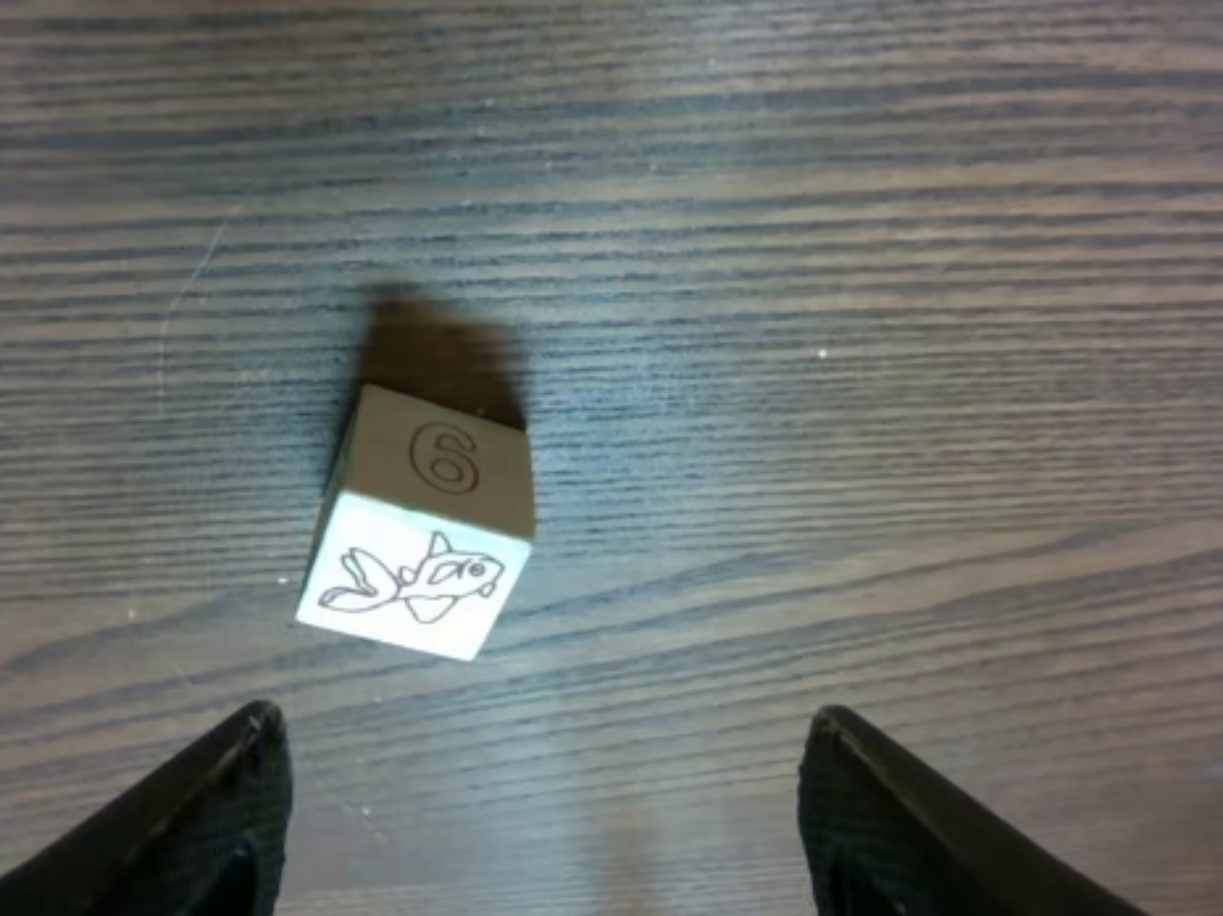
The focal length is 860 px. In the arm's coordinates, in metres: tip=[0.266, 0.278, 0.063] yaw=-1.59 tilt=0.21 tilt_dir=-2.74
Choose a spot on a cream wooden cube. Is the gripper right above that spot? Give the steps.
Cream wooden cube: pixel (424, 538)
Where the gripper would land: (515, 467)
Error right in the picture: about -0.015 m
Error up in the picture: about -0.004 m
Picture right, in the arm's axes = (cos(yaw), sin(yaw)) = (cos(-1.59), sin(-1.59)) = (-0.019, -1.000)
Picture up, in the arm's axes = (-sin(yaw), cos(yaw)) = (1.000, -0.019)
Move = error right * picture right + error up * picture up = -0.015 * (-0.019, -1.000) + (-0.004) * (1.000, -0.019) = (-0.004, 0.015) m
Target = tip + move = (0.266, 0.278) + (-0.004, 0.015) = (0.262, 0.293) m
Length of the move = sqrt((-0.004)^2 + 0.015^2) = 0.016 m
Lined up (within 0.02 m)? 0.016 < 0.02, so yes
